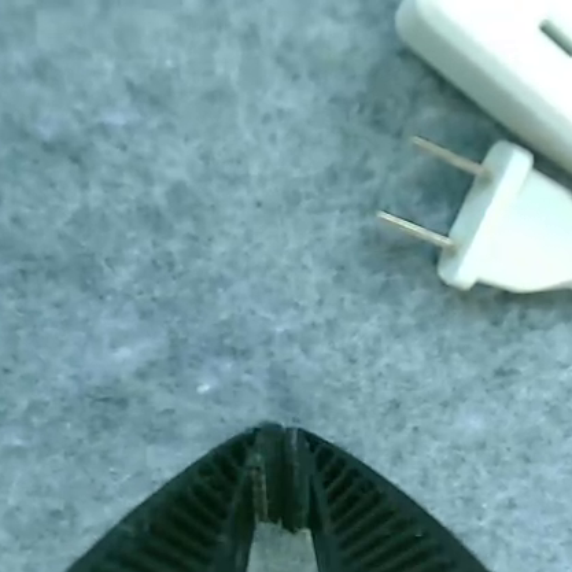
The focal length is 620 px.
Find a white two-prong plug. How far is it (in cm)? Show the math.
Location: (523, 236)
Edge pixels: (520, 292), (535, 171)
Size in the image = sqrt((535 - 520)^2 + (292 - 171)^2) = 122 px
Physical size ≈ 2.0 cm
Depth = focal length * physical size / size in the image = 620 * 2.0 / 122 = 10.2 cm
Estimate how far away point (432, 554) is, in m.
0.088
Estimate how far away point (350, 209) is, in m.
0.110
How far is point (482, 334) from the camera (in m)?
0.116
